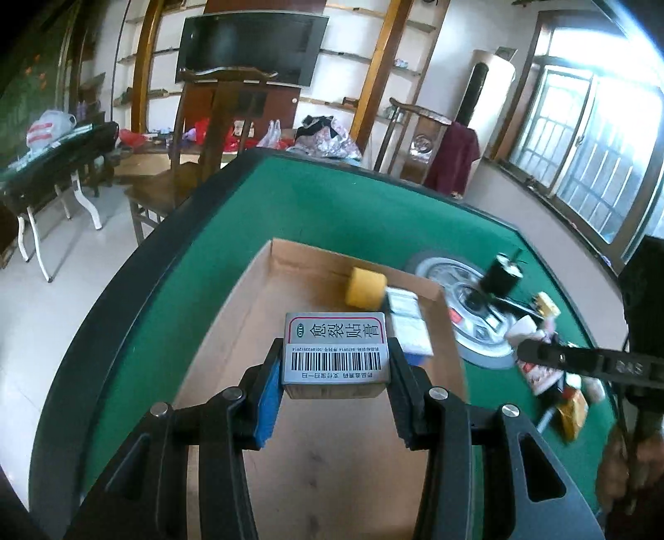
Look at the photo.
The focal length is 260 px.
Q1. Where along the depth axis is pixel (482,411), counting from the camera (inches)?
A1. Pixel (482,411) sits about 2.7 in away.

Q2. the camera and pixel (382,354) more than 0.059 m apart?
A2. Yes.

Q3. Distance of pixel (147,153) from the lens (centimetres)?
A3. 149.7 cm or so.

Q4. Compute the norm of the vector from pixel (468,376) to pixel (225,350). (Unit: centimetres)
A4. Roughly 24.5 cm in a straight line.

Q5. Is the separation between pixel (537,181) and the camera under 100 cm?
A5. No.

